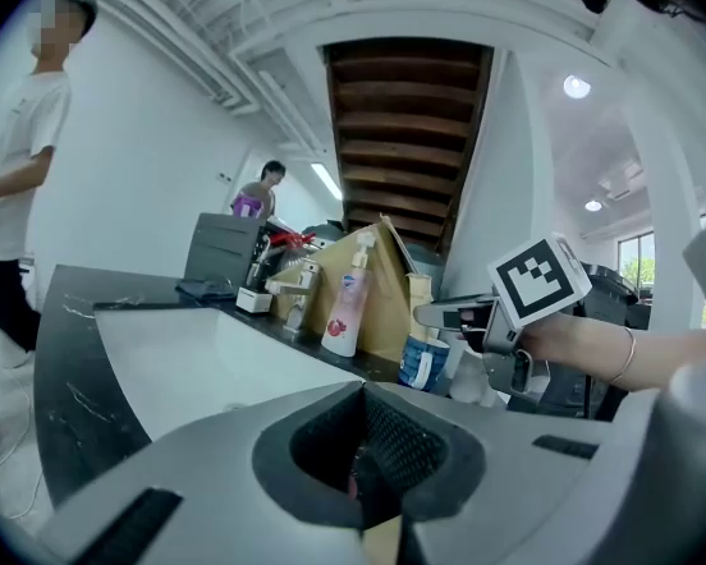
The spot at [439, 257] is how far from the camera (feet)? Tell me briefly. 4.8 ft from the camera.
From this vantage point, how far off is the spot at [324, 193] (feet)? Tell me briefly. Looks like 12.7 ft.
Between the spot at [324, 193] and the spot at [447, 246], how far is it (feet)? Tell me briefly. ~9.2 ft
How distant is the spot at [455, 223] from the spot at [447, 230] (feet)? Tell me briefly. Just about 0.7 ft.
Has the spot at [455, 223] got more than 3 ft of space between it and the camera? Yes.
What's the z-distance of the spot at [380, 119] from the camera (feet)? Tell me briefly. About 4.7 ft from the camera.
Estimate the real-world distance between the spot at [439, 257] and the spot at [453, 134]. Give it in feet. Tell me briefly. roughly 3.5 ft
